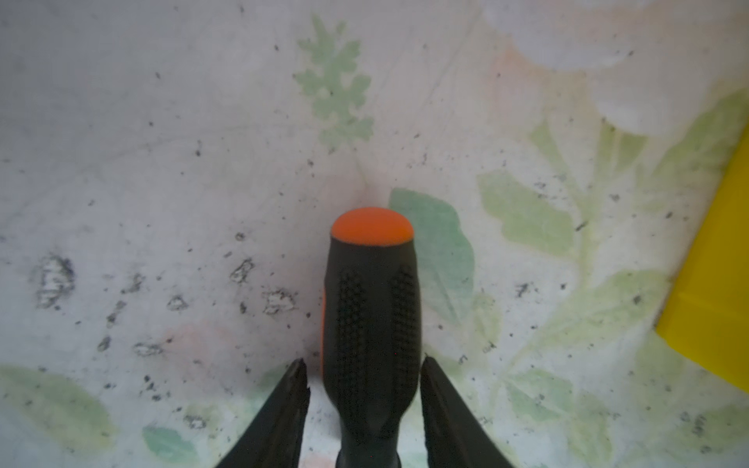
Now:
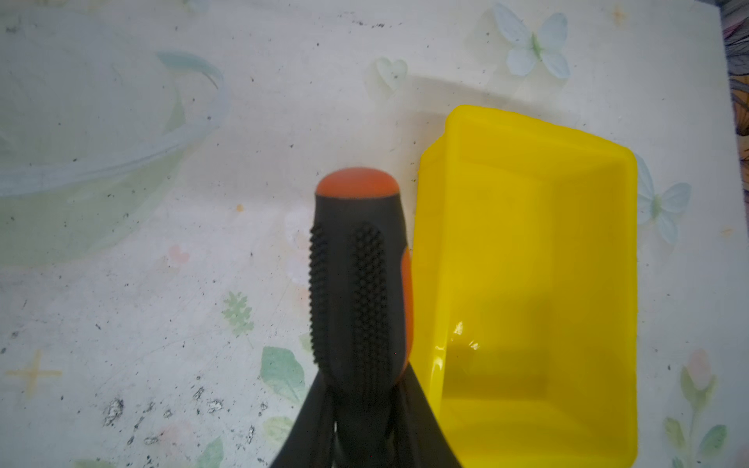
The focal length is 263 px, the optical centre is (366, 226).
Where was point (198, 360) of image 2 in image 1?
[238, 194]
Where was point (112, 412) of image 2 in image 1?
[52, 281]
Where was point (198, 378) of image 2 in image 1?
[239, 237]
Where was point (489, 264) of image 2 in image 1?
out of view
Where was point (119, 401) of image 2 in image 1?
[63, 262]
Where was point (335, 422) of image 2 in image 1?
on the gripper
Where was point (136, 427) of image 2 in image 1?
[111, 320]
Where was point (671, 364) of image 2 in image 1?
out of view
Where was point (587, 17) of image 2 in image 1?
out of view
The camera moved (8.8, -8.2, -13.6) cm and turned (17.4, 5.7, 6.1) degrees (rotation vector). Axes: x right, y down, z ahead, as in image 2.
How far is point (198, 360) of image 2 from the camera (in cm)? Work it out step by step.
In image 1: (238, 194)
Lens distortion: small, but non-square pixels can throw off triangulation
Estimated depth ≈ 21.4 cm
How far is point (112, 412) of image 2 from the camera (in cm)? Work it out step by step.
In image 1: (52, 281)
Lens distortion: small, but non-square pixels can throw off triangulation
Estimated depth ≈ 19.9 cm
